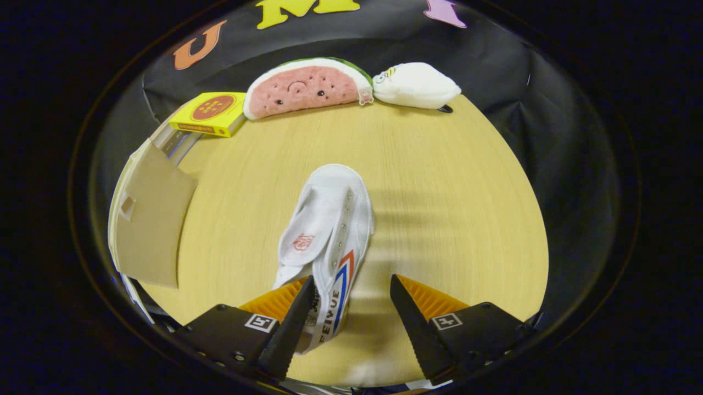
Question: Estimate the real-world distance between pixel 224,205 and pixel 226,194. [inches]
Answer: 1.0 inches

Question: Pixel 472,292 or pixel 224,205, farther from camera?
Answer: Pixel 224,205

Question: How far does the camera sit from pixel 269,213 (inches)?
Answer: 8.8 inches

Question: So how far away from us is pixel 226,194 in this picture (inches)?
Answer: 9.5 inches

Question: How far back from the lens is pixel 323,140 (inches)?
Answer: 11.6 inches

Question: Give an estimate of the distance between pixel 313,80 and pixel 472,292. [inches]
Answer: 19.4 inches

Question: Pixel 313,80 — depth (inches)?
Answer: 10.6 inches

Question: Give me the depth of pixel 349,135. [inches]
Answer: 11.8 inches

